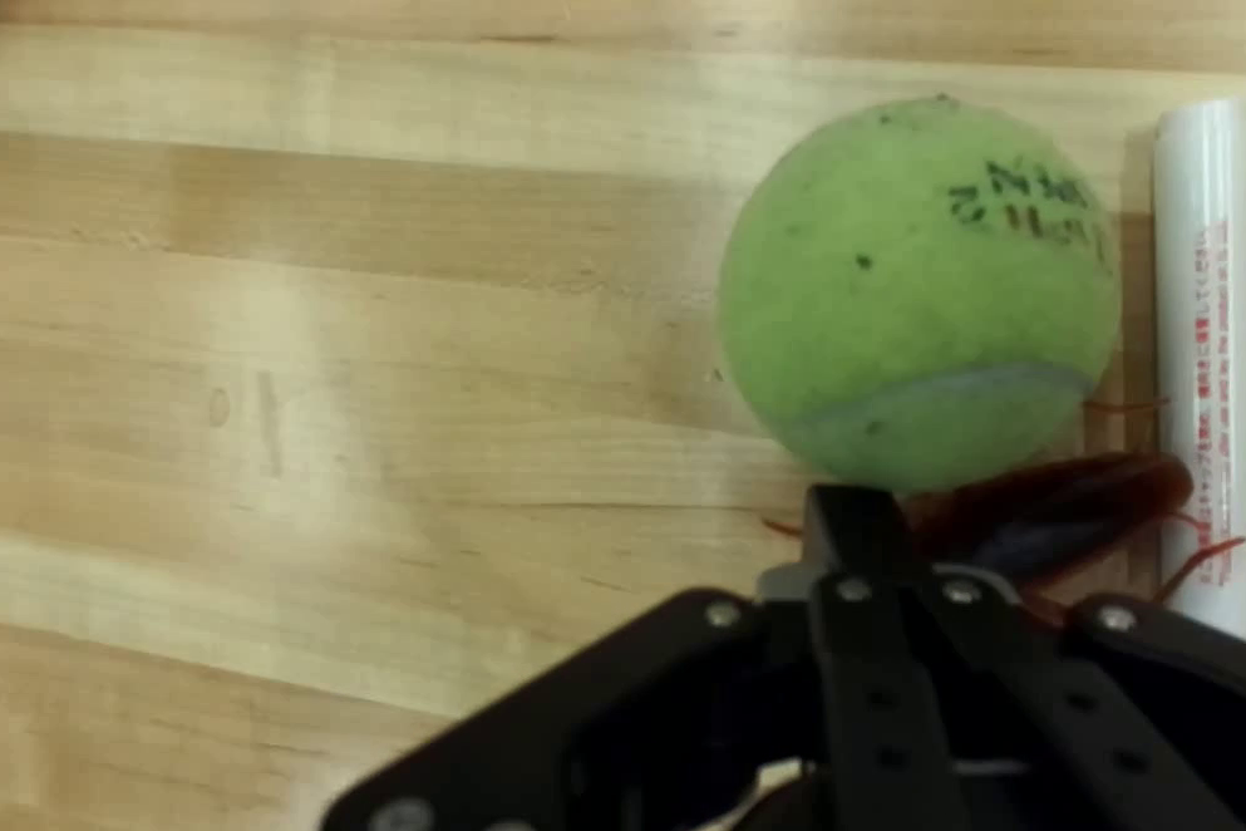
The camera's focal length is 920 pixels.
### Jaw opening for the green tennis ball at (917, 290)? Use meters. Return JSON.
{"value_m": 0.060}

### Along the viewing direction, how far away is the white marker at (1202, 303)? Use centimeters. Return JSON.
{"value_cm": 16.1}

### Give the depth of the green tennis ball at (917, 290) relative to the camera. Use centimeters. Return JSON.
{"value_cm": 12.5}

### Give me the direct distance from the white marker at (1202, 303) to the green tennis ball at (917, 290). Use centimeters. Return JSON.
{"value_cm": 6.9}

